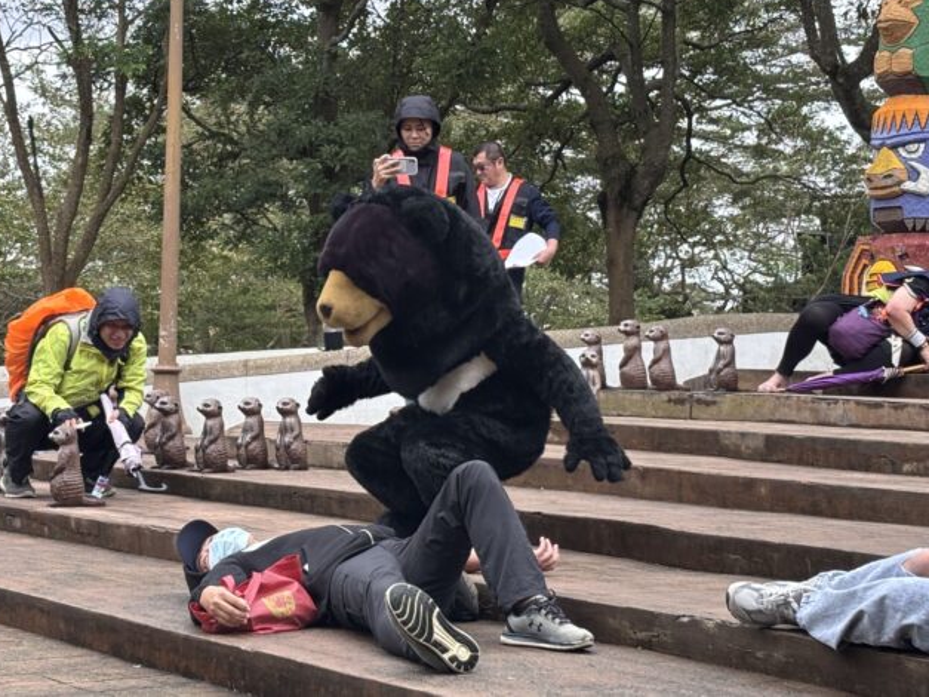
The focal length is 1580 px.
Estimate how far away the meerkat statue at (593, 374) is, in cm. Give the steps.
Opposite edges: (589, 347), (595, 394)
Actual span ≈ 32.6 cm
Span in pixels = √((595 - 589)² + (394 - 347)²) = 47 px
Depth = focal length × actual span / span in pixels = 1580 × 32.6 / 47 = 1095.9 cm
